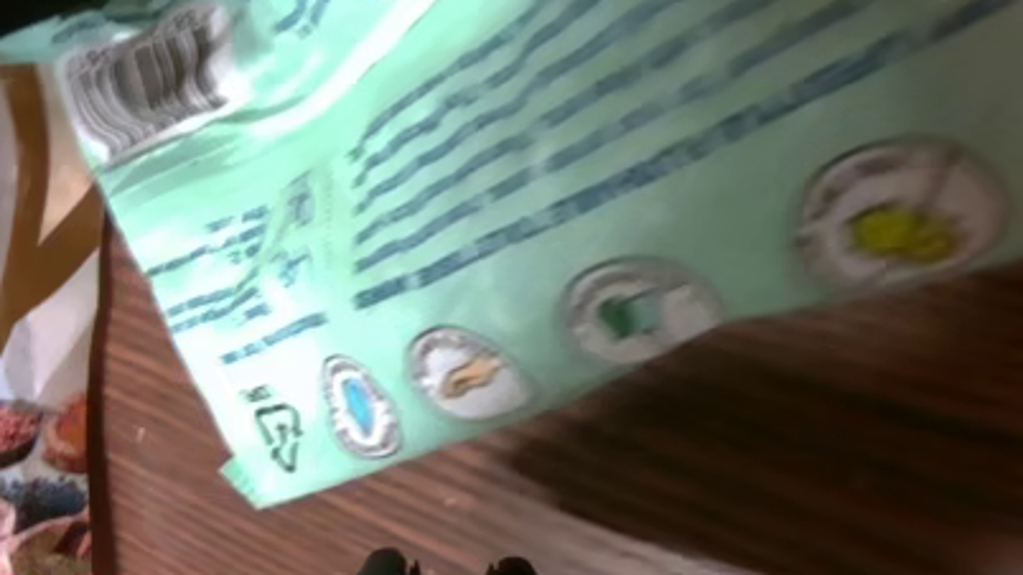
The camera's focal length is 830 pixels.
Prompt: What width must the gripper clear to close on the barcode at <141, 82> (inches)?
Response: 0.4 inches

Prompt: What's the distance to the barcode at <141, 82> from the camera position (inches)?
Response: 3.6 inches

